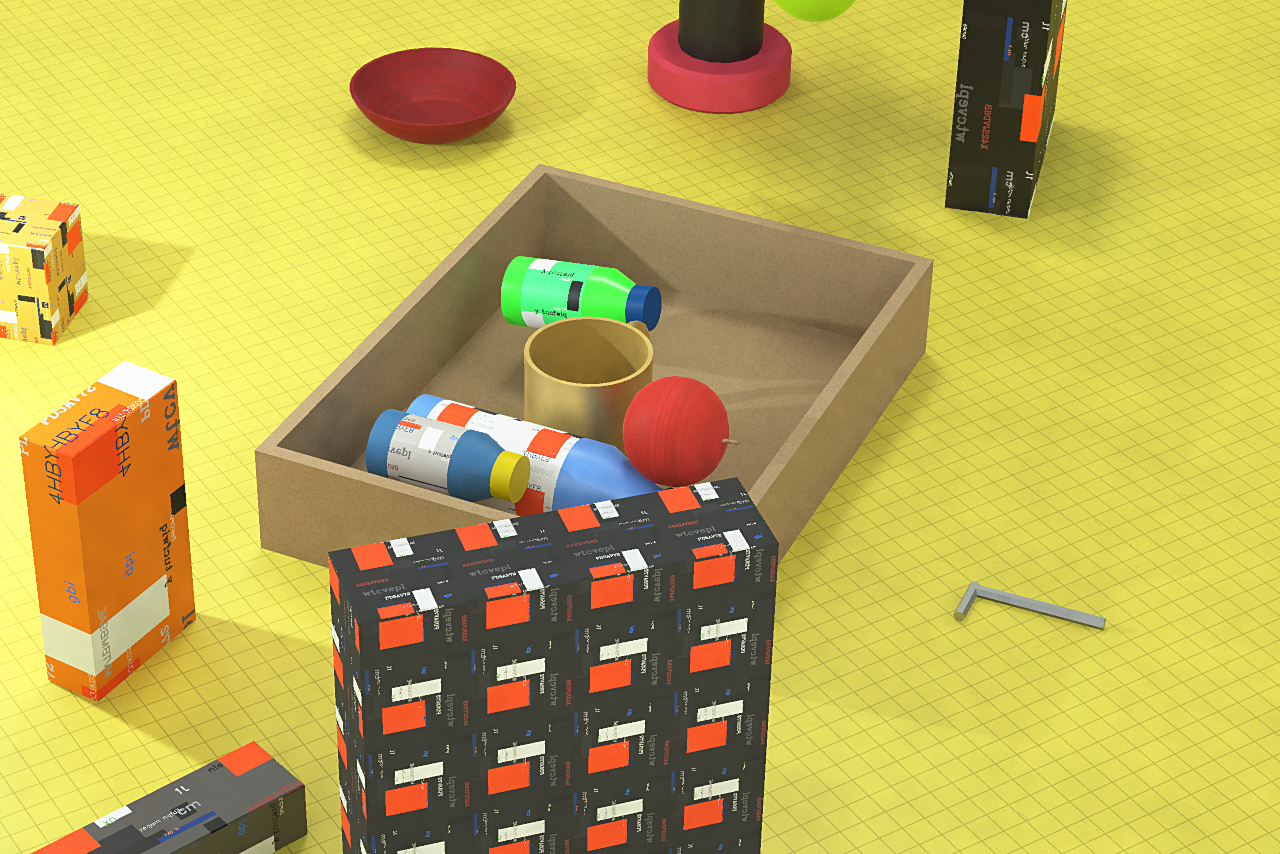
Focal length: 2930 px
From the viewpoint of this photo, the bottle at <573, 294> is 1.96 m away.
Checking the bowl at <432, 93> against point <672, 782>, the farther from the camera turns out to be the bowl at <432, 93>.
From the lens, point <429, 503> is about 1.76 m away.
